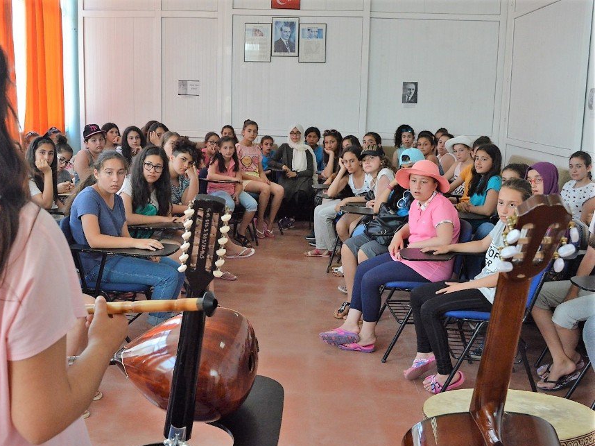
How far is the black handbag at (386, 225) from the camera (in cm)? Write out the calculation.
Opposite edges: (406, 210), (380, 244)
Physical size ≈ 27.6 cm
Size in pixels = √((406 − 380)² + (244 − 210)²) = 43 px
Focal length ≈ 660 px
Depth = focal length × physical size ÷ size in pixels = 660 × 27.6 ÷ 43 = 423.6 cm
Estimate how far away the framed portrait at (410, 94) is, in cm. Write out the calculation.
Opposite edges: (409, 81), (409, 104)
Physical size ≈ 31.9 cm
Size in pixels = 104 − 81 = 23 px
Depth = focal length × physical size ÷ size in pixels = 660 × 31.9 ÷ 23 = 915.4 cm
